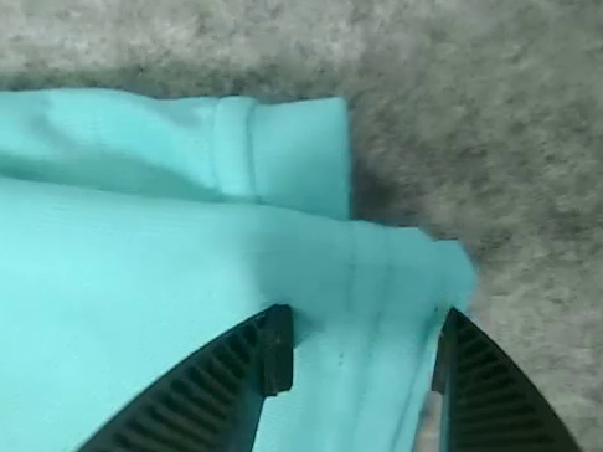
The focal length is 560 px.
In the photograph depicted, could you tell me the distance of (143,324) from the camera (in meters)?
0.139

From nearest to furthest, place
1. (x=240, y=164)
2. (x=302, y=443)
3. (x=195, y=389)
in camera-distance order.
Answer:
(x=195, y=389) < (x=240, y=164) < (x=302, y=443)

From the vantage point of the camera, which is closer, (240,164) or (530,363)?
(240,164)

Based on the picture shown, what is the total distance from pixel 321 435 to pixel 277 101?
0.282 ft

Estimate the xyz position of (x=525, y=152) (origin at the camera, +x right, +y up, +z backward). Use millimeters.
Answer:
(55, 18, -135)

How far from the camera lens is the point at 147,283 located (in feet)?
0.442

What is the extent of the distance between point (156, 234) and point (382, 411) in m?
0.072

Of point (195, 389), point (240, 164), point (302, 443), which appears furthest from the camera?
point (302, 443)

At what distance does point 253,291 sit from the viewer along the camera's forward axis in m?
0.132

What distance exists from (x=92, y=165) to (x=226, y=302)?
44 millimetres

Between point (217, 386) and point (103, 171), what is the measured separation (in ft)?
0.193

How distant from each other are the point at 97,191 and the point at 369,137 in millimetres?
65

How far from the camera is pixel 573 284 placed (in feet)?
0.472

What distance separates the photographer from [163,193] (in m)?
0.133

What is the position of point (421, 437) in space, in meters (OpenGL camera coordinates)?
(0.033, -0.059, -0.153)

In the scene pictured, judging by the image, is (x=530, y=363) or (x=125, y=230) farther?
(x=530, y=363)

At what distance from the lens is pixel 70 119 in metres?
0.129

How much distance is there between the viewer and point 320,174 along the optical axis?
0.416 ft

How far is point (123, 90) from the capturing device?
0.455 ft

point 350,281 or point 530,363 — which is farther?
point 530,363

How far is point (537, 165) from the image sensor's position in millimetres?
136

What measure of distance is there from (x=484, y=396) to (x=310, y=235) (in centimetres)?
5.1

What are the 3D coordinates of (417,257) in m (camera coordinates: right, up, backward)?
(0.027, -0.007, -0.127)
